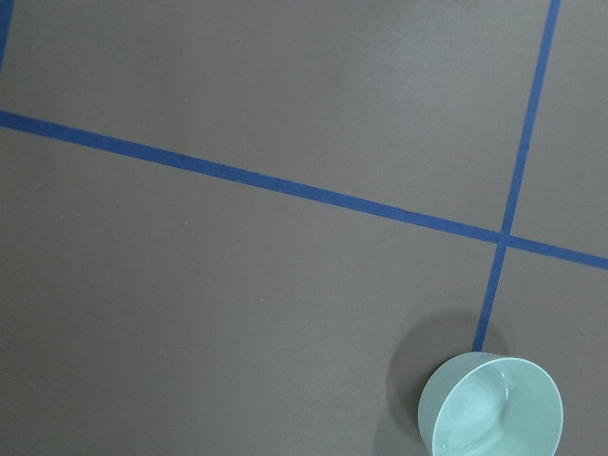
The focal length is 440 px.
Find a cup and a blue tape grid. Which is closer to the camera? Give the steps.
Cup: at (486, 403), depth ≈ 39.1 cm
Blue tape grid: at (17, 123), depth ≈ 29.1 cm
Comparison: 29.1 < 39.1
Answer: blue tape grid
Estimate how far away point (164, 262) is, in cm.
32.1
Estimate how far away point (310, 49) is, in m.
0.331
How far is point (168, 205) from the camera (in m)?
0.318
